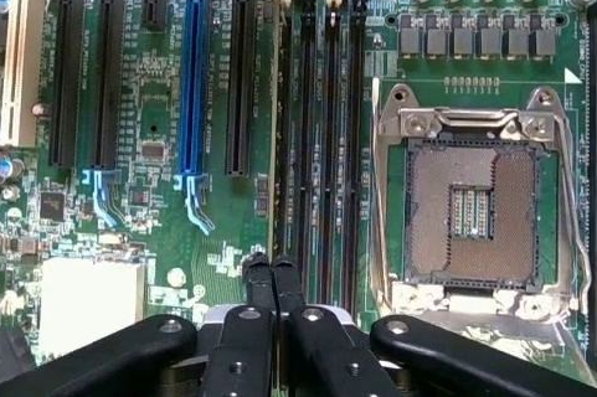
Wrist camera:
Suppose the image is cut in two down the middle and only the left piece is saved. Is the part of the motherboard at 207,35 in the saved piece?
Options: no | yes

yes

Does the empty processor socket lie within pixel columns 0 to width / 2?
Options: yes | no

no

